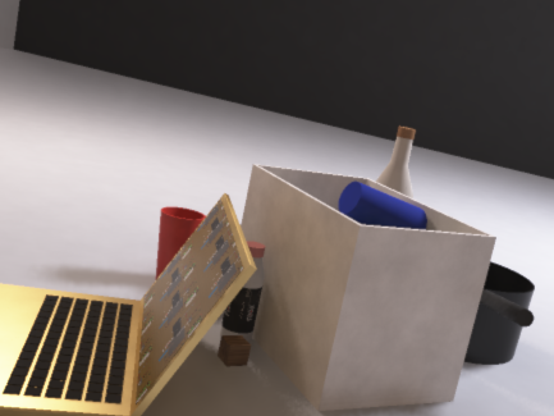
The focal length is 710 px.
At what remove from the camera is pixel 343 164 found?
2864 millimetres

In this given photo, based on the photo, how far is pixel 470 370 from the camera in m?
1.001

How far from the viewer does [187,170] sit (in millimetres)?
2054

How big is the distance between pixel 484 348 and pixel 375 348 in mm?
289

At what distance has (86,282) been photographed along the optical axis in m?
1.054

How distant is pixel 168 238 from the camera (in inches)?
42.55

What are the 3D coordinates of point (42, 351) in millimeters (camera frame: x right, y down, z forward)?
(-255, 157, 793)

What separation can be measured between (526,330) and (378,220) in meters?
0.482

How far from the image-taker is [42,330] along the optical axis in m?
0.845

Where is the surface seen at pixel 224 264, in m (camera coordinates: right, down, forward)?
(-0.055, 0.059, 0.750)

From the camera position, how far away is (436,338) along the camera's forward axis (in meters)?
0.850

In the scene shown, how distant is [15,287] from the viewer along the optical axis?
3.135 feet

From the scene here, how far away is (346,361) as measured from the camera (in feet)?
2.623

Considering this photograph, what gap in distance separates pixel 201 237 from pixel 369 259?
24.7 centimetres

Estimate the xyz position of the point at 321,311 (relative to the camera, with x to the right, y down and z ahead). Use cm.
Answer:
(5.2, 11.9, 81.2)

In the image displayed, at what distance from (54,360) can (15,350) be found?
4.5 centimetres
